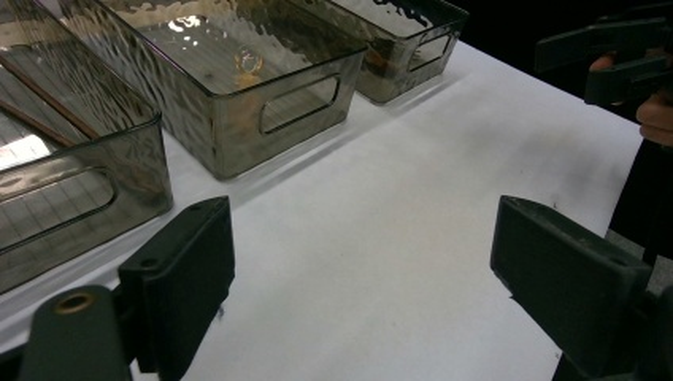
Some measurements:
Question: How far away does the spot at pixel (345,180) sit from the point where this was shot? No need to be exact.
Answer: 11 in

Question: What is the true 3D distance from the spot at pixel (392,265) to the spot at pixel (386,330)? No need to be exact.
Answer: 2 in

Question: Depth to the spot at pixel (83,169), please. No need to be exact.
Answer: 7 in

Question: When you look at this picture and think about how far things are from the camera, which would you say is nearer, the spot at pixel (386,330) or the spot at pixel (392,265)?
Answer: The spot at pixel (386,330)

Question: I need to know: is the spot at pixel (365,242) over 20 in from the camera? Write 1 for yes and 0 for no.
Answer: 0

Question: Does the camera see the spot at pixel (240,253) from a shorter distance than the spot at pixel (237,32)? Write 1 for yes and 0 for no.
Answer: 1

